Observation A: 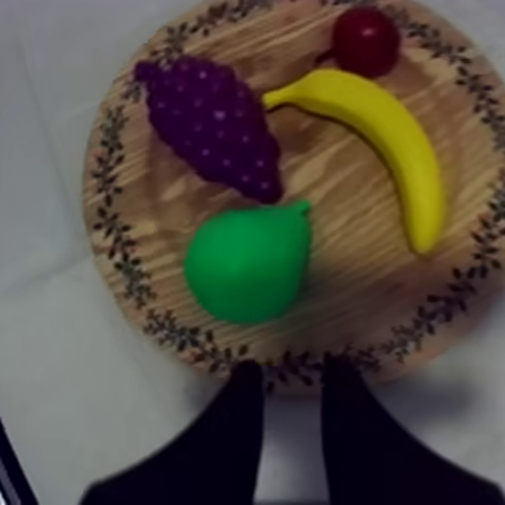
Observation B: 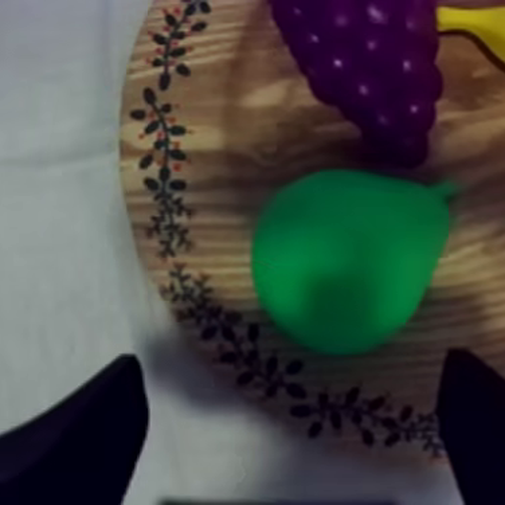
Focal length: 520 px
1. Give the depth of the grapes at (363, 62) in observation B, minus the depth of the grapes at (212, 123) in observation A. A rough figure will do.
-12 cm
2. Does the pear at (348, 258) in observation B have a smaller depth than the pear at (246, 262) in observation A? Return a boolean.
true
